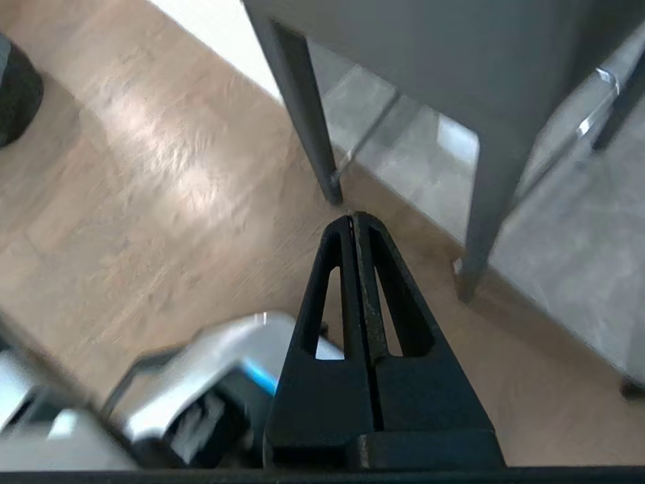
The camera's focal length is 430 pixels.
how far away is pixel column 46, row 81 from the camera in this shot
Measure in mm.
Pixel column 46, row 81 sits about 1343 mm away.
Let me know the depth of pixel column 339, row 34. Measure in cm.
Somewhere near 39.2 cm.
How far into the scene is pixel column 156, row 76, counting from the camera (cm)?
The depth is 122.1 cm.
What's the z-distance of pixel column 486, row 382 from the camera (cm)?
About 77.8 cm.
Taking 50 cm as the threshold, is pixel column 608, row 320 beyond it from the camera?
Yes.
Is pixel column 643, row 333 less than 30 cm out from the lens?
No.
